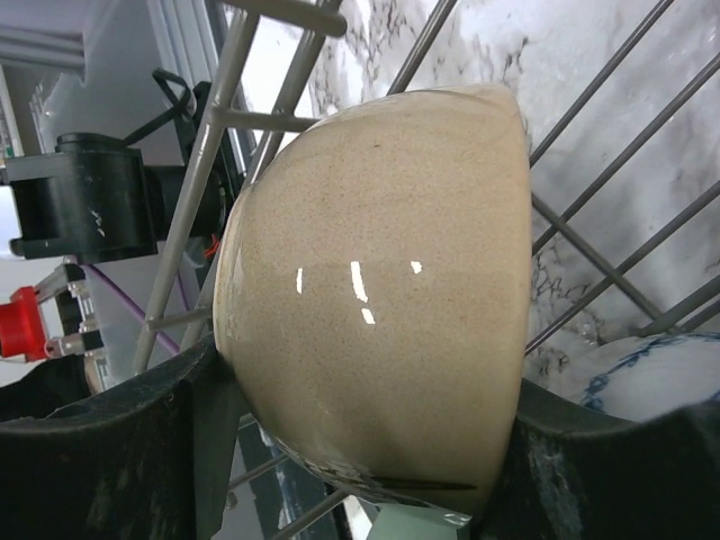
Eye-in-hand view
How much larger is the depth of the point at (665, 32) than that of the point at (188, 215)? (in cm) Taking the point at (188, 215) as the reference, the point at (665, 32) is farther away by 3.8 centimeters.
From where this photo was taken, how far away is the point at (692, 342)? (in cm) The z-distance from the camera to the point at (692, 342) is 11.6 centimeters.
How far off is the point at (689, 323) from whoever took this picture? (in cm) Seen from the camera, the point at (689, 323) lies at a depth of 17.6 centimeters.
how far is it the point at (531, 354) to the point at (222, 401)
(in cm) The real-world distance between the point at (531, 354) and the point at (222, 401) is approximately 17.3 centimeters.
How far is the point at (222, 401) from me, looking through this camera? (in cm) Seen from the camera, the point at (222, 401) lies at a depth of 10.8 centimeters.
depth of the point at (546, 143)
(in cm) The point at (546, 143) lies at roughly 20.3 centimeters from the camera.
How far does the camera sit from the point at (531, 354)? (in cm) Measured from the camera, the point at (531, 354) is 22.9 centimeters away.
